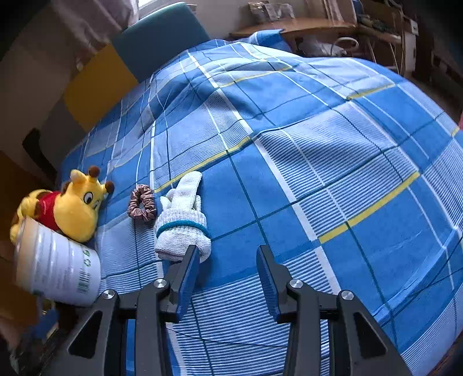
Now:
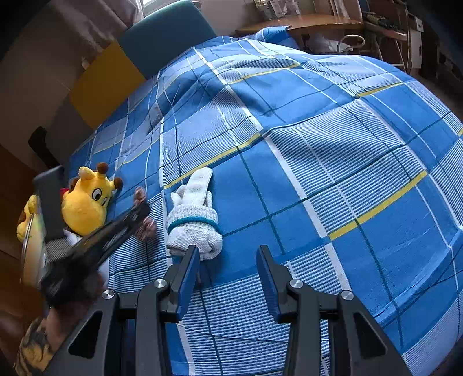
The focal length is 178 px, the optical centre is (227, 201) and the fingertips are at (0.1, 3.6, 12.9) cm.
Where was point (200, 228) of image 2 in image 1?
[189, 232]
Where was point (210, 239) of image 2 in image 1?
[199, 243]
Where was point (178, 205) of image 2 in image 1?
[167, 209]
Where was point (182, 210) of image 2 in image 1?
[171, 213]
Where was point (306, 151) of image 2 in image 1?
[295, 154]
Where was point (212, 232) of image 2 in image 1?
[200, 236]
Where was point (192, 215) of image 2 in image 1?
[180, 219]
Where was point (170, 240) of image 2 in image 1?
[158, 244]
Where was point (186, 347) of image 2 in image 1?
[177, 351]
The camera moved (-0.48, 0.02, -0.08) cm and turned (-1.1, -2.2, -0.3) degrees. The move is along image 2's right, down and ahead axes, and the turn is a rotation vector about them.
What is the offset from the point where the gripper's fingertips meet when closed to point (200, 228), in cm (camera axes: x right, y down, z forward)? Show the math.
In image 1: (189, 232)
Lens distortion: small
Without the rotation = (189, 232) rotated by (1.1, 2.2, 0.3) degrees = (196, 228)
Parallax in x = 196 - 200 = -4 px, too small to triangulate
Estimated depth ≈ 17.0 cm
Right of the camera = (x - centre x) × depth / focal length = (200 - 227) × 17.0 / 178 = -2.6 cm
Down from the camera = (y - centre y) × depth / focal length = (228 - 201) × 17.0 / 178 = 2.6 cm
From the fingertips = (right, down, depth) - fingertips = (-2.6, 2.6, 17.0) - (0.1, 3.6, 12.9) = (-2.7, -1.0, 4.1) cm
Between the fingers? no
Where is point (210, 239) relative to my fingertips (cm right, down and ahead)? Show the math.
In image 1: (199, 243)
Lens distortion: small
Without the rotation = (199, 243) rotated by (1.1, 2.2, 0.3) degrees = (206, 239)
Parallax in x = 206 - 210 = -4 px, too small to triangulate
Estimated depth ≈ 16.8 cm
Right of the camera = (x - centre x) × depth / focal length = (210 - 227) × 16.8 / 178 = -1.6 cm
Down from the camera = (y - centre y) × depth / focal length = (239 - 201) × 16.8 / 178 = 3.6 cm
From the fingertips = (right, down, depth) - fingertips = (-1.6, 3.6, 16.8) - (0.1, 3.6, 12.9) = (-1.7, 0.0, 3.9) cm
Between the fingers? no
